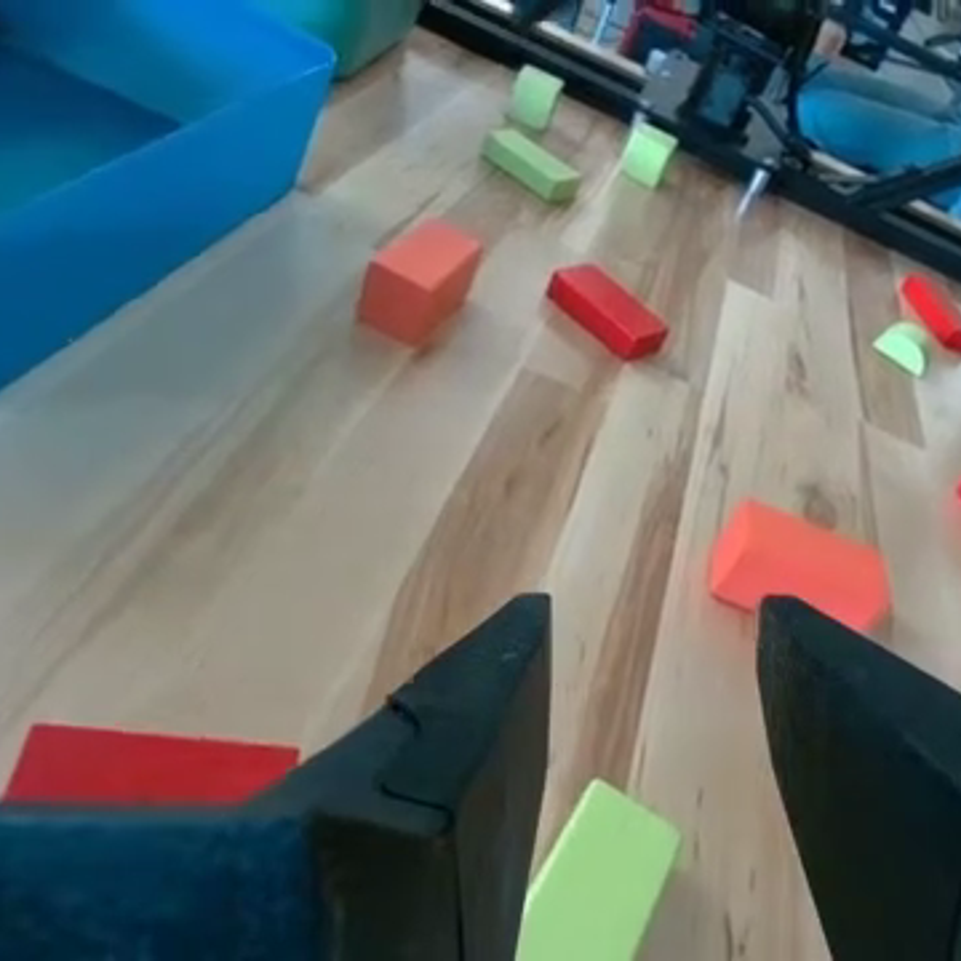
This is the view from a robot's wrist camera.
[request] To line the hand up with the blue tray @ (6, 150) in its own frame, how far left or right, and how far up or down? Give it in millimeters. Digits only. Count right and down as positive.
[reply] -264, -67
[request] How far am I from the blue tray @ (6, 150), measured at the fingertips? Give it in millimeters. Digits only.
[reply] 405
